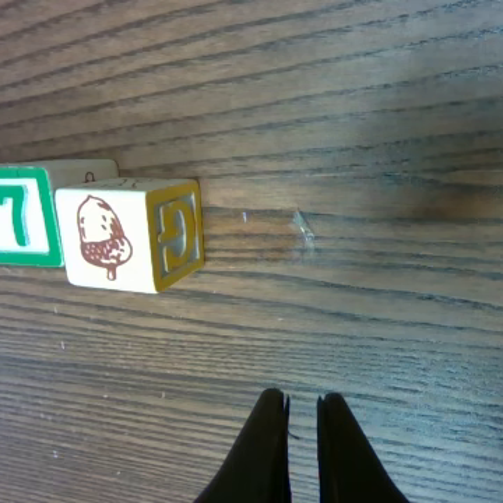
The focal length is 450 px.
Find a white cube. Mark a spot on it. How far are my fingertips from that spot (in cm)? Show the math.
Where the fingertips would meet: pixel (315, 415), depth ≈ 9.5 cm
White cube: pixel (130, 218), depth ≈ 12.5 cm
Ahead = object depth - fingertip depth = 12.5 - 9.5 = 3.0 cm
Right of the fingertips ≈ -5.1 cm
Down from the fingertips ≈ -4.3 cm
Distance = √(ahead² + right² + down²) = √(3.0² + (-5.1)² + (-4.3)²) = 7.3 cm
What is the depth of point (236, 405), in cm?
16.9
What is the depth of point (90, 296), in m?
0.17
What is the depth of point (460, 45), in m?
0.12
